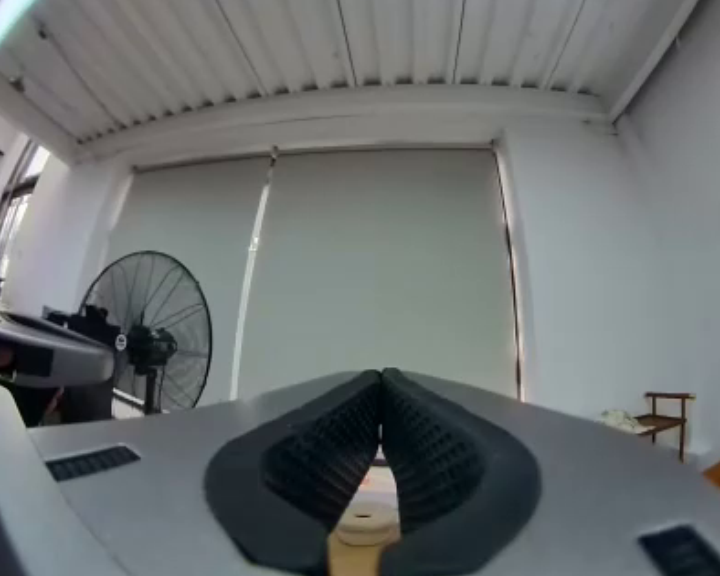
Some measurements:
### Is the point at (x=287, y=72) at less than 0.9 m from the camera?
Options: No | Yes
No

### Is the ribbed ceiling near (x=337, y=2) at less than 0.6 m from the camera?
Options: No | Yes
No

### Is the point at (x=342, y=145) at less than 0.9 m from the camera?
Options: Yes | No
No

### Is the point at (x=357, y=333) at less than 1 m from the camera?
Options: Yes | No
No

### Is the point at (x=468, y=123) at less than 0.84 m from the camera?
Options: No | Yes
No

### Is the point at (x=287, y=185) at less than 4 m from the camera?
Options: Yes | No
Yes

